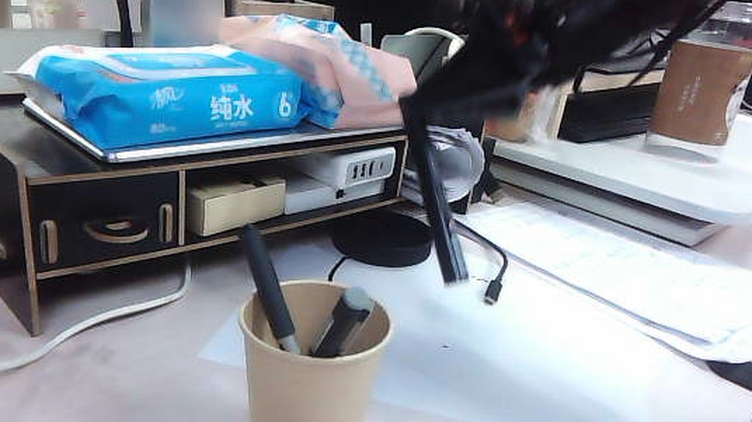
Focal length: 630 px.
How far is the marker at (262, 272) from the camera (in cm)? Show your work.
Actual size ≈ 6.2 cm
Opposite edges: (247, 225), (289, 351)
Size in pixels = sqrt((289 - 247)^2 + (351 - 225)^2) = 133 px
Distance from the camera = focal length * actual size / size in pixels = 630 * 6.2 / 133 = 29.4 cm
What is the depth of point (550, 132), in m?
0.837
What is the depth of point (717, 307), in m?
0.571
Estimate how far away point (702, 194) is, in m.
0.719
